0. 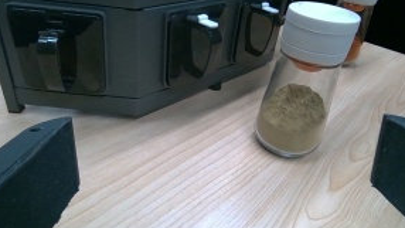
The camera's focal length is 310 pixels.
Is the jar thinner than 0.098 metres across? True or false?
True

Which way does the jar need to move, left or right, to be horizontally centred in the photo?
Left

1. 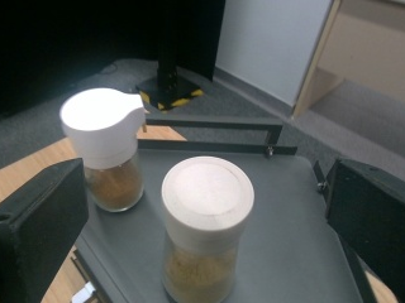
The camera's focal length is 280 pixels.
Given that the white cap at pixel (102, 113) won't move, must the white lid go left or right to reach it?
Left

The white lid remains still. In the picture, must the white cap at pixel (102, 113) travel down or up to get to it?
Down

